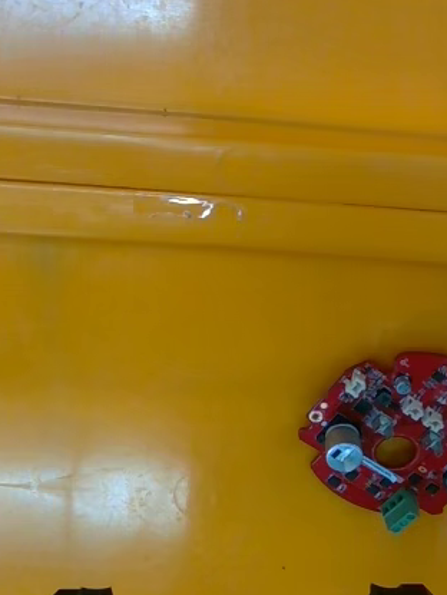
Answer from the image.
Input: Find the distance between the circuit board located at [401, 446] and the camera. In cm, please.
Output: Close to 25.6 centimeters.
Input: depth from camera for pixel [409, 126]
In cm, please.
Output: Approximately 21.7 centimeters.
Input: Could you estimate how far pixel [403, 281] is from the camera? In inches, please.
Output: Pixel [403, 281] sits about 9.3 inches away.
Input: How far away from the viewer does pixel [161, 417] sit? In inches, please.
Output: About 10.1 inches from the camera.
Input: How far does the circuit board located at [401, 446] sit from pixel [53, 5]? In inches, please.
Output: 9.0 inches
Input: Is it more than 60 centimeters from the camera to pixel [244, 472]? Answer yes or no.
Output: no
